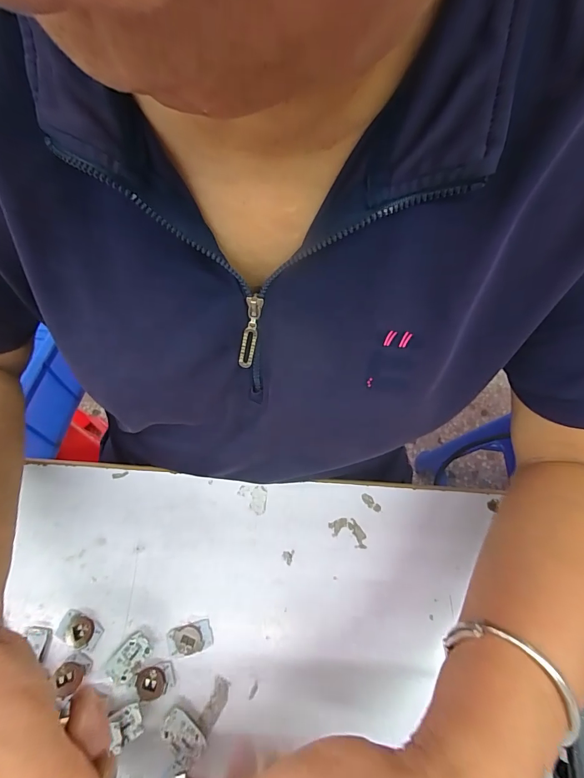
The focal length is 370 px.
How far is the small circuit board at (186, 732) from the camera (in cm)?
23.6
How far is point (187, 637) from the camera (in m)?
0.258
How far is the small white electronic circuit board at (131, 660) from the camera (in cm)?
25.4
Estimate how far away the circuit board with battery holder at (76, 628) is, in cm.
26.1
